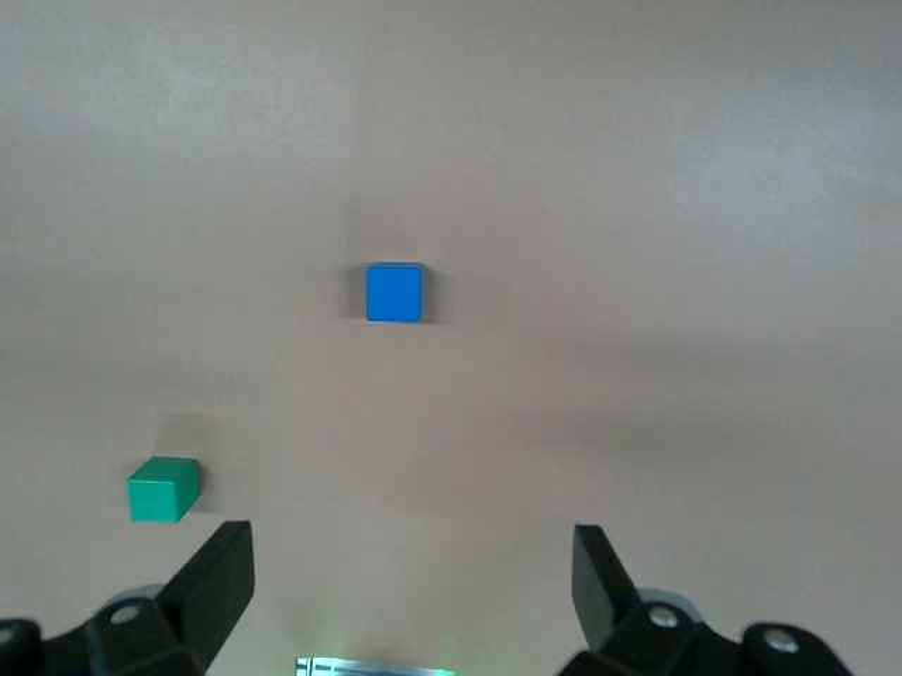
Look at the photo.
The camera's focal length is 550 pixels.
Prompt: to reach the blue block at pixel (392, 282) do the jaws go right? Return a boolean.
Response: false

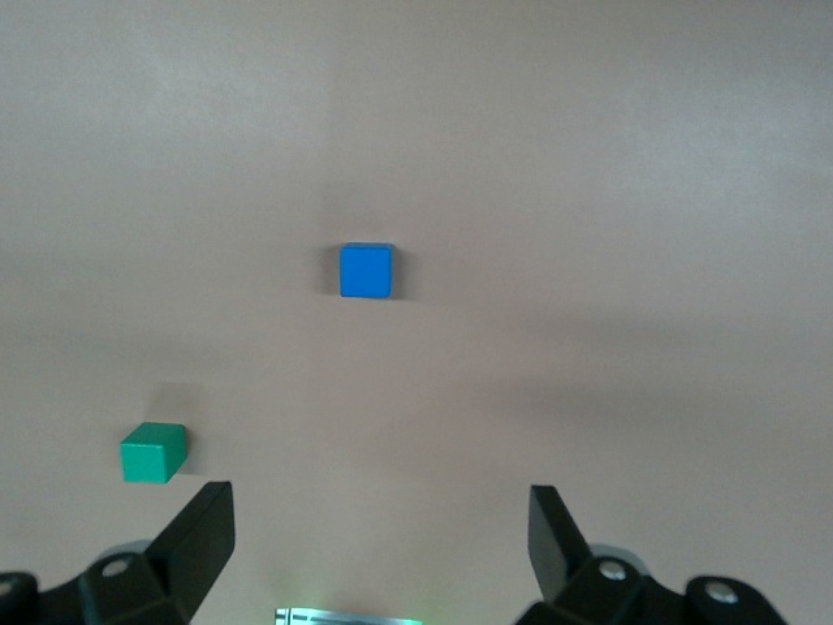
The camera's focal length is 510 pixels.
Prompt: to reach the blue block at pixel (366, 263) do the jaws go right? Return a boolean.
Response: false

